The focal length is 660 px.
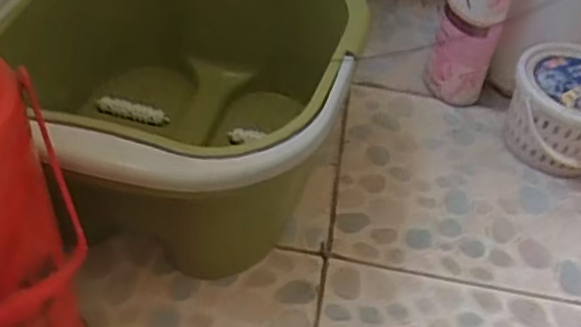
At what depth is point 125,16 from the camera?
957 millimetres

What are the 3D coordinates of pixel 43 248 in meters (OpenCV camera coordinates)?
(-0.158, 0.054, 0.419)

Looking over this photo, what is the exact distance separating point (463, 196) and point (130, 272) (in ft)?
1.230

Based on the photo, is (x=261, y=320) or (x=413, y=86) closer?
(x=261, y=320)

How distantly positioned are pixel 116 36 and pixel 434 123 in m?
0.504

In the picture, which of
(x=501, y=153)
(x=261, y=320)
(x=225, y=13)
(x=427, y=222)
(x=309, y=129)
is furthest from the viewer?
(x=225, y=13)

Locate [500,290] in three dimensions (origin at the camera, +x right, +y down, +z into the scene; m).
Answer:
(0.207, 0.125, 0.660)

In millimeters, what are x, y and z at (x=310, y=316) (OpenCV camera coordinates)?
(18, 140, 611)

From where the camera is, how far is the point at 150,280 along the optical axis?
24.58 inches

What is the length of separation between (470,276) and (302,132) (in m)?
0.267

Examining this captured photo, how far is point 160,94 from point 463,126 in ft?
1.292

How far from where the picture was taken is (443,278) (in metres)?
0.665

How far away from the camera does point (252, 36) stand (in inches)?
43.66

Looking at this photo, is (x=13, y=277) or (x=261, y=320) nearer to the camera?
(x=13, y=277)

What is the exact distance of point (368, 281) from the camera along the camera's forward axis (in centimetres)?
65.7

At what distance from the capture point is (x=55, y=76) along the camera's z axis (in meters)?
1.126

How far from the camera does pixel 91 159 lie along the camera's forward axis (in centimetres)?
48.9

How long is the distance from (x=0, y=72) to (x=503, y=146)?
620mm

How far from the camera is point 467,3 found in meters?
0.784

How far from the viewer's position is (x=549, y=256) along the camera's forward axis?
70.1 centimetres

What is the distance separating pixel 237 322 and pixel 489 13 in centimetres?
46.5

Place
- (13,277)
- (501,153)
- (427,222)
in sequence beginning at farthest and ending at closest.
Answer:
1. (501,153)
2. (427,222)
3. (13,277)

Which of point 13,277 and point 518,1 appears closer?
point 13,277
